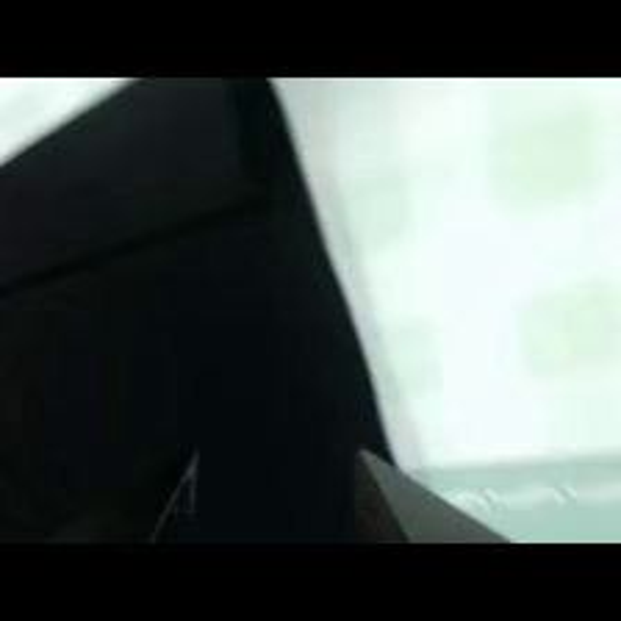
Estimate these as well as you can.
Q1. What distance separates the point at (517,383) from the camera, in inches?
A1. 12.0 inches.

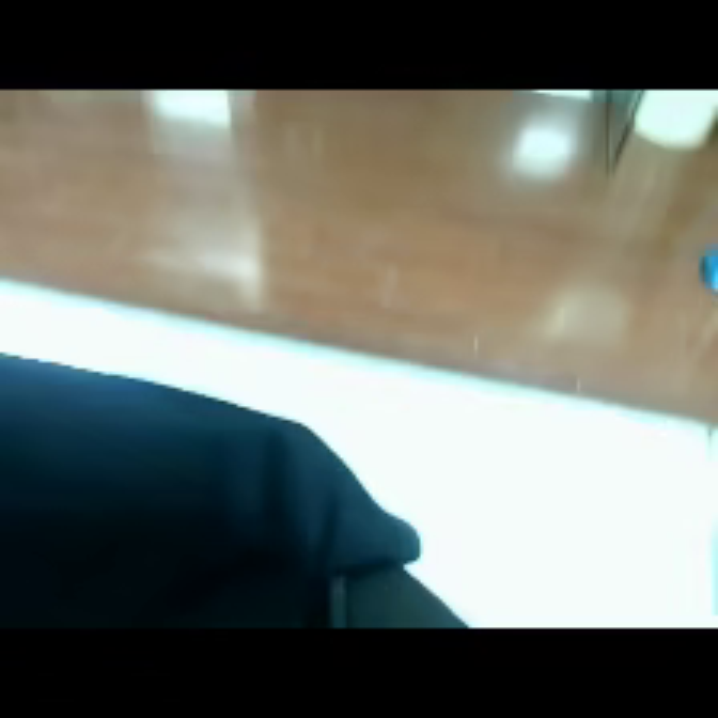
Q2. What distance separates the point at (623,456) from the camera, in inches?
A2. 31.0 inches.

